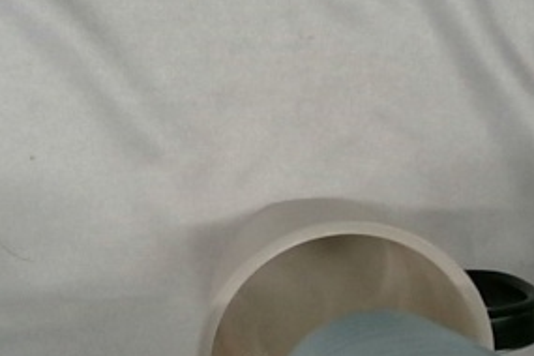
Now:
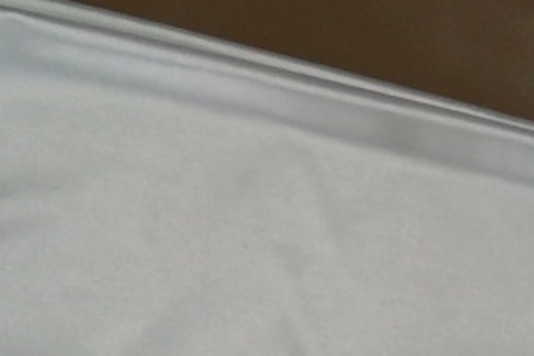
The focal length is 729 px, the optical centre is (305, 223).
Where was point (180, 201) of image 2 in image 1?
out of view
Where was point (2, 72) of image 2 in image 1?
out of view
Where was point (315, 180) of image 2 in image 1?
out of view
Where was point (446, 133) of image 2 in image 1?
out of view
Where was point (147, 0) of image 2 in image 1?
out of view
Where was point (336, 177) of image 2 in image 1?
out of view
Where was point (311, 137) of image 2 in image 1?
out of view
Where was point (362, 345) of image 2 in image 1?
out of view
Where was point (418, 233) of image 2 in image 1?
out of view
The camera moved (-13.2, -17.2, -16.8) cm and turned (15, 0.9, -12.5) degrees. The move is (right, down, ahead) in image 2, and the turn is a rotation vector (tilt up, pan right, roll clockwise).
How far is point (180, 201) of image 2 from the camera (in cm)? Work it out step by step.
Same point in image 1: out of view, so can't triangulate
Depth ≈ 46.1 cm
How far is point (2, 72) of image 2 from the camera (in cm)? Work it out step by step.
Same point in image 1: out of view, so can't triangulate
Depth ≈ 45.2 cm
